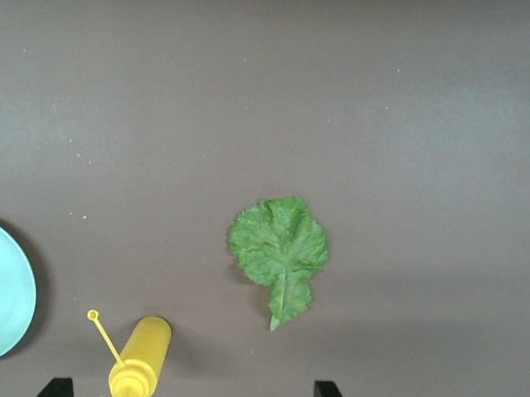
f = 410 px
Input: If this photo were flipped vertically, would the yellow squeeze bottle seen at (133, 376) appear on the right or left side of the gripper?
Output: left
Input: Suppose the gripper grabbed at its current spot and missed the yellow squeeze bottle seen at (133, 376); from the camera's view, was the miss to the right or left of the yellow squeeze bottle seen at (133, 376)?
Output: right
